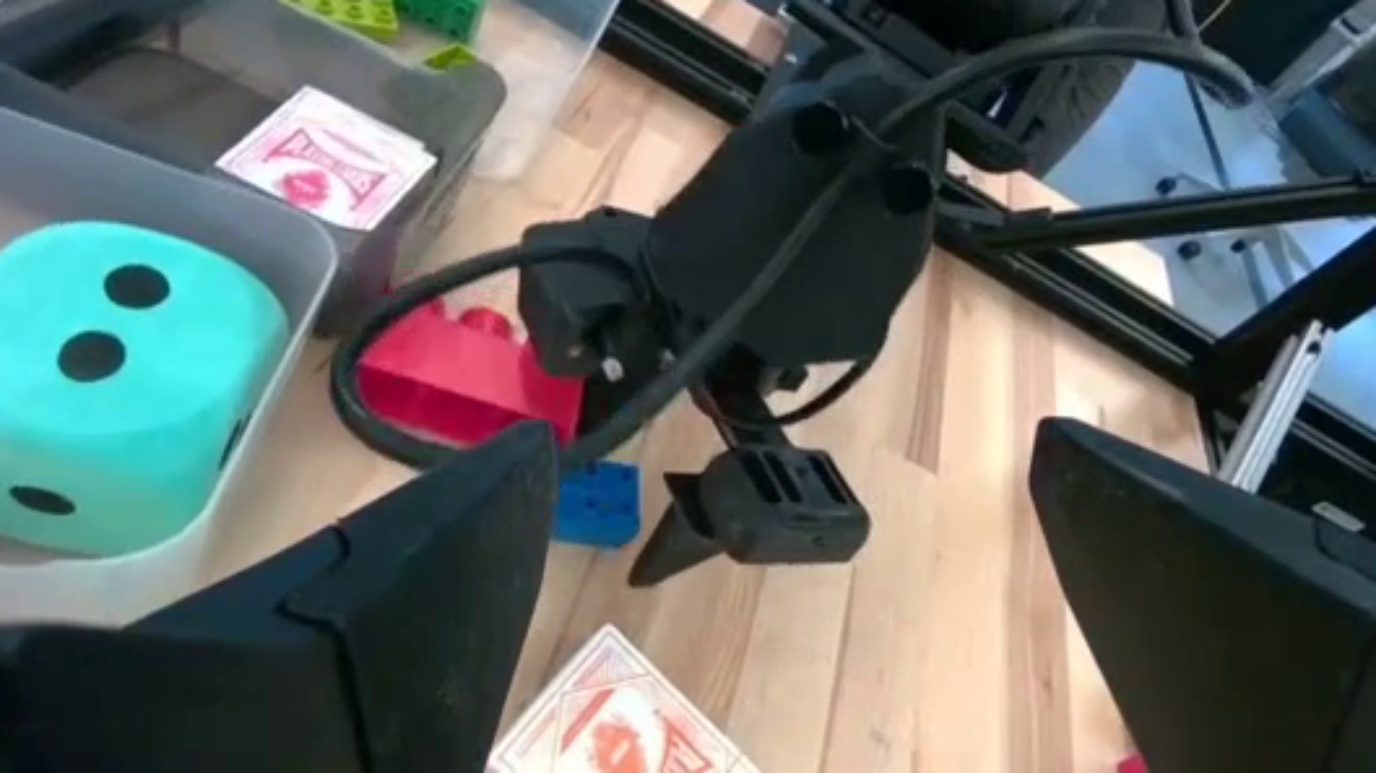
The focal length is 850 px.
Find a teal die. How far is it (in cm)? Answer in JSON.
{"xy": [63, 368], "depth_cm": 23.4}
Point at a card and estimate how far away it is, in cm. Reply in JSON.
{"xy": [331, 165], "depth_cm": 37.7}
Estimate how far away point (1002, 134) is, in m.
0.242
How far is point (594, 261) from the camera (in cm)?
27.3
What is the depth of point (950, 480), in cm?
49.3
